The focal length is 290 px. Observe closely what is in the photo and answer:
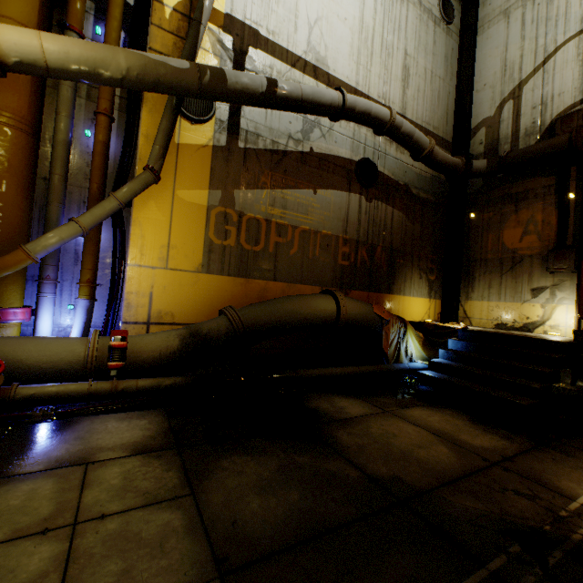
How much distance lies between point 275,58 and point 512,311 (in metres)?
9.04

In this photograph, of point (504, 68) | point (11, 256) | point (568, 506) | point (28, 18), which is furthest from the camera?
point (504, 68)

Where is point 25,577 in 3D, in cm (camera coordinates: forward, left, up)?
(155, 141, -152)

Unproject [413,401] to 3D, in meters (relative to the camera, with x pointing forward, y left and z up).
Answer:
(5.02, -2.09, -1.89)

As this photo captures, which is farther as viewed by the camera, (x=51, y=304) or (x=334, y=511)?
(x=51, y=304)

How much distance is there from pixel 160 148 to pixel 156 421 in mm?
4451

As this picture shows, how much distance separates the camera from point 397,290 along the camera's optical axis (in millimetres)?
8859

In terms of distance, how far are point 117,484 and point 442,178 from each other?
37.1 feet

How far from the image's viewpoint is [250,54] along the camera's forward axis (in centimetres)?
638

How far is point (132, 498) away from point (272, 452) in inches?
50.8

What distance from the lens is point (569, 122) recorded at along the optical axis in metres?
7.39

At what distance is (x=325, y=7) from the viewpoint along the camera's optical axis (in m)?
7.36

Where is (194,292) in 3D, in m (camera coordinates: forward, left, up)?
(5.89, 1.96, -0.03)

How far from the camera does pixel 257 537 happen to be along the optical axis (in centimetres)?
192

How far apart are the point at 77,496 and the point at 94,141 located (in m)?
5.41

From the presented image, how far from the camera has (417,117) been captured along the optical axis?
918cm

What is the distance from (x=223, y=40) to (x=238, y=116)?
1.50 metres

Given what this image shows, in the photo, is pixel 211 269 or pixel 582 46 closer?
pixel 211 269

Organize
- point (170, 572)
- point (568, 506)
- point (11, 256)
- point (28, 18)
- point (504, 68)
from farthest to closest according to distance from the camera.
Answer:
point (504, 68)
point (28, 18)
point (11, 256)
point (568, 506)
point (170, 572)

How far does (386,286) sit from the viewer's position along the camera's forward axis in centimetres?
862

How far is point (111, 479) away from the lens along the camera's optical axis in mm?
2373

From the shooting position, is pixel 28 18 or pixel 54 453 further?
pixel 28 18

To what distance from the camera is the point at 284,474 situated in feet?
8.65
